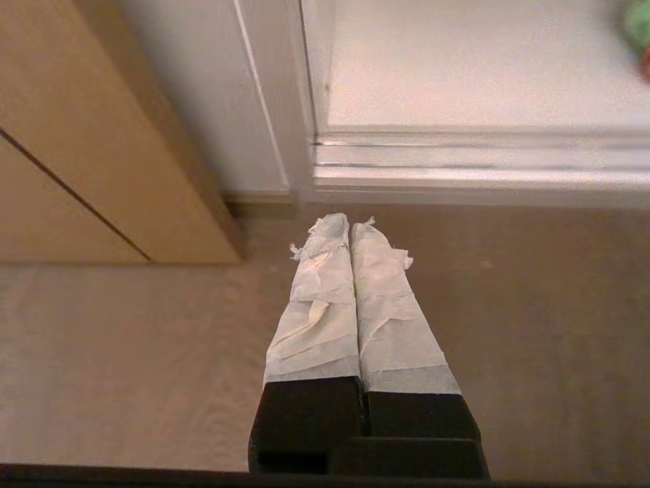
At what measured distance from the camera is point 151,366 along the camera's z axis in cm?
68.6

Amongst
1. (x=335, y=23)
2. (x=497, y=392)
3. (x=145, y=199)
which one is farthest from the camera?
(x=335, y=23)

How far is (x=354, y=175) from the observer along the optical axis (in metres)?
0.730

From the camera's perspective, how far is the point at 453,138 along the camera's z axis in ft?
2.427

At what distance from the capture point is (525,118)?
74.0 centimetres

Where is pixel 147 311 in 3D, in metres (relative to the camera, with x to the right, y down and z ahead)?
(-0.297, 0.113, 0.722)

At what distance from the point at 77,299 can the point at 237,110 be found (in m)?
0.451

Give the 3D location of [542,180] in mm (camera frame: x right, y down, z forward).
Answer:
(342, -99, 710)

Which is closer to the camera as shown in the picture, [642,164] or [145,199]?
[145,199]

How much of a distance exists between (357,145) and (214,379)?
0.445m

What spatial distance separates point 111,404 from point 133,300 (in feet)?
0.548

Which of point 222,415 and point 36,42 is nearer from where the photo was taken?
point 36,42

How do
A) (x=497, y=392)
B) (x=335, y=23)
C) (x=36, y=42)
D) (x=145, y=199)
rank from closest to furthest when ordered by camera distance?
(x=36, y=42)
(x=145, y=199)
(x=497, y=392)
(x=335, y=23)

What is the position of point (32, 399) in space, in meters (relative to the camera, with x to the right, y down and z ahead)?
(-0.468, 0.249, 0.675)

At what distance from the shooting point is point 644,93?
0.744 m

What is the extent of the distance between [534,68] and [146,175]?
67.2 cm

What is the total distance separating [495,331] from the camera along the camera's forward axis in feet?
2.241

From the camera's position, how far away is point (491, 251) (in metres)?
0.734

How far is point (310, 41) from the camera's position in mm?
599

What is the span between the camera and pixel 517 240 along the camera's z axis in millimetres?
740

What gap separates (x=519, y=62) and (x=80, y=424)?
939 millimetres

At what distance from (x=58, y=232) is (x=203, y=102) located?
0.298m
